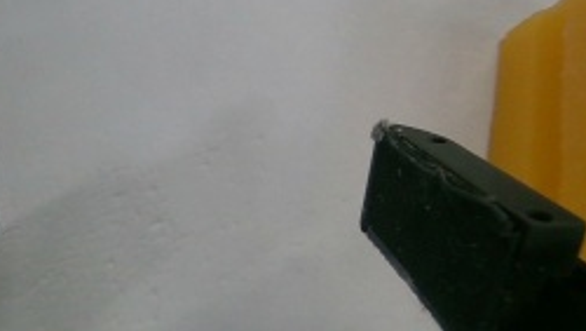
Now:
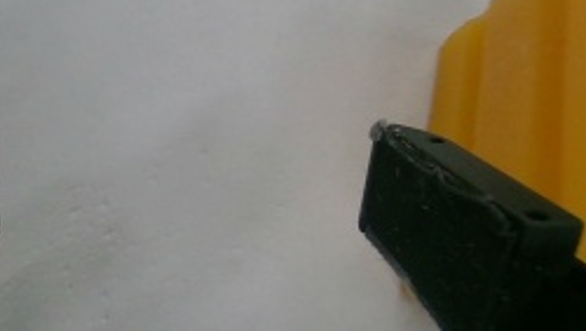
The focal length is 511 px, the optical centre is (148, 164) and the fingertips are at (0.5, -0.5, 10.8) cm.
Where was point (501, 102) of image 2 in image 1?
out of view
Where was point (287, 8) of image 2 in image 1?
out of view
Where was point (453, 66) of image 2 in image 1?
[521, 60]
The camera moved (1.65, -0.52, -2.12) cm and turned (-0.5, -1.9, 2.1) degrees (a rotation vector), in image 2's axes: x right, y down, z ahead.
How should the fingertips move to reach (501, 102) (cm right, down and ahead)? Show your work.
Same point in image 1: out of view, so can't triangulate
Depth: about 14.8 cm
Right of the camera: about 10.4 cm
Down from the camera: about -1.8 cm
From the fingertips = (right, down, depth) - fingertips = (10.4, -1.8, 14.8) - (0.5, -0.5, 10.8) = (9.9, -1.3, 4.0) cm
If I closed now, would that point be between the fingertips? no
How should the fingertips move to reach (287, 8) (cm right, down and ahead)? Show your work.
Same point in image 1: out of view, so can't triangulate
Depth: about 19.6 cm
Right of the camera = (x - centre x) * depth / focal length = (287 - 148) * 19.6 / 511 = 5.3 cm
Down from the camera = (y - centre y) * depth / focal length = (8 - 164) * 19.6 / 511 = -6.0 cm
From the fingertips = (right, down, depth) - fingertips = (5.3, -6.0, 19.6) - (0.5, -0.5, 10.8) = (4.8, -5.5, 8.8) cm
If I closed now, would that point be between the fingertips? no
